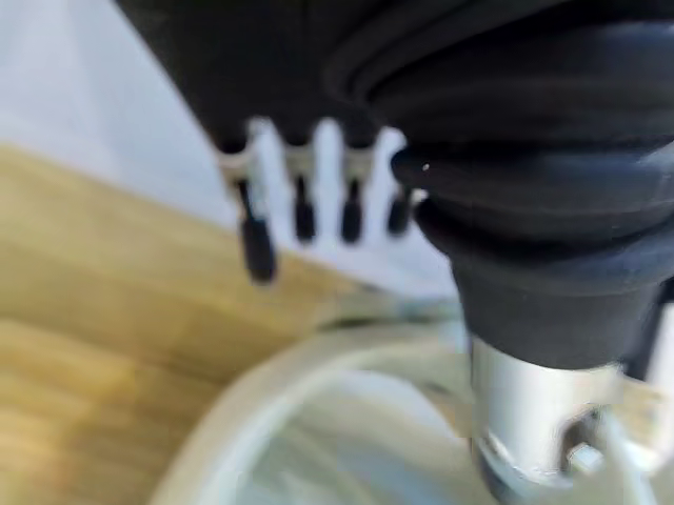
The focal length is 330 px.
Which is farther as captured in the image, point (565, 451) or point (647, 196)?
point (565, 451)

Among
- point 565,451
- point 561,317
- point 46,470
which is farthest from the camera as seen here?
point 46,470

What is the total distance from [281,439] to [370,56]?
0.663ft

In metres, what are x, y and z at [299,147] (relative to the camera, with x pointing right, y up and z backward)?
(-0.015, 0.042, -0.111)

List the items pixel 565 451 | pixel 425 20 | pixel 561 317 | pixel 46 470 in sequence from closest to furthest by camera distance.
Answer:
pixel 425 20 < pixel 561 317 < pixel 565 451 < pixel 46 470

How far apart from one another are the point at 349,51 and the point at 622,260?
0.220ft

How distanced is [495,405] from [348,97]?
0.371 feet

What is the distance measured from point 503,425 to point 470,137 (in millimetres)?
109

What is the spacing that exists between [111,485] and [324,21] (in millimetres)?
236

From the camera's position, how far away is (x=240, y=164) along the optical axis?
0.113 meters

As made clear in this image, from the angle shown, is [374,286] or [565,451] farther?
[374,286]

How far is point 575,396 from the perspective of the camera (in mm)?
100

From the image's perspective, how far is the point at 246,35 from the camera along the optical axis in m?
0.067

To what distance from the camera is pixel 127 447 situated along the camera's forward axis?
7.26 inches

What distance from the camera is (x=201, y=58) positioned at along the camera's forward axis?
7.4 centimetres

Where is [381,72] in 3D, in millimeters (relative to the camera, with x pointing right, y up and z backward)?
(7, 39, -64)

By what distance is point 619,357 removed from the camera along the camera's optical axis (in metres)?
0.090

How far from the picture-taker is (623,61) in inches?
1.83

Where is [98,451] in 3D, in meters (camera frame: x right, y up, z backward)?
(-0.134, -0.099, -0.180)

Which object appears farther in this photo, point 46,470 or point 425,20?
point 46,470

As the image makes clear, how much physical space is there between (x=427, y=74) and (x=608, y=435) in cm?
14.9

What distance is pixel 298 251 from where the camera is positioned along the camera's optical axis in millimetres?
232

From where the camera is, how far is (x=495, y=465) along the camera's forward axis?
0.135 m
